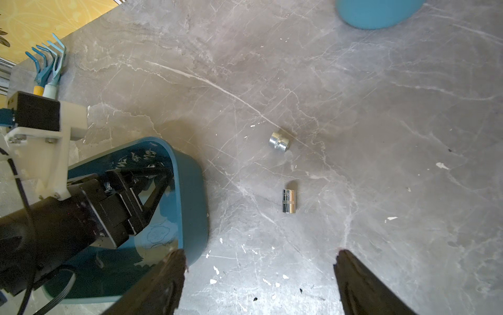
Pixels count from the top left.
The blue vase at x=369, y=14 is to the right of the end effector, true?
[1] Yes
[2] No
1

Please report the distance between the lens and the blue vase at x=369, y=14.
[1] 19.9 cm
[2] 9.3 cm
[3] 6.4 cm
[4] 13.6 cm
1

How should the TCP move vertically in its camera image, up or down, to point straight at the blue vase at x=369, y=14?
[1] down
[2] up
2

